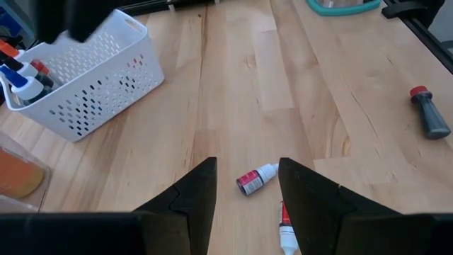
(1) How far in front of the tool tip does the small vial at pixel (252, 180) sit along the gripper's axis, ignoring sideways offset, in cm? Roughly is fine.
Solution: Roughly 11 centimetres.
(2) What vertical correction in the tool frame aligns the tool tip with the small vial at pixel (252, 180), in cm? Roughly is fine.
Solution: 8 centimetres down.
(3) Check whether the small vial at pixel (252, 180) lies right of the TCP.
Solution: Yes.
